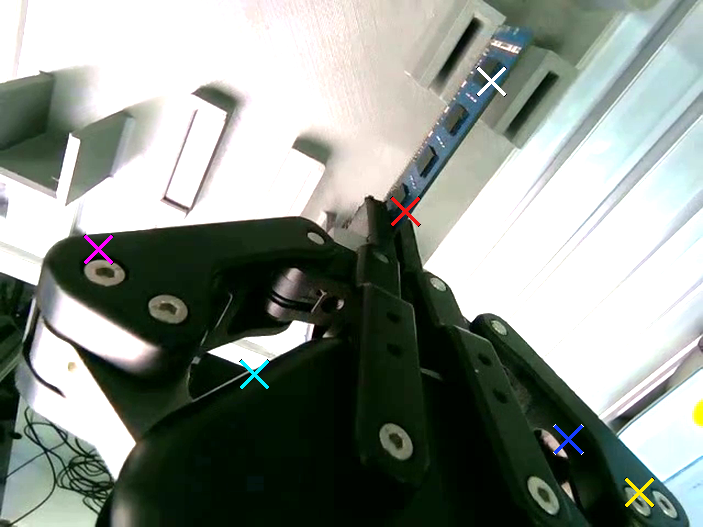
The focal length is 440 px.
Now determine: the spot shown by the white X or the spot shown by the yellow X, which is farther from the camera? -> the spot shown by the white X
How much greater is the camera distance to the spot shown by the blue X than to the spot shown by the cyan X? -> approx. 2.1 centimetres
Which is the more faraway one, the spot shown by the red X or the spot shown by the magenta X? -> the spot shown by the red X
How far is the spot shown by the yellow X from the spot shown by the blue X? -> approx. 1.6 centimetres
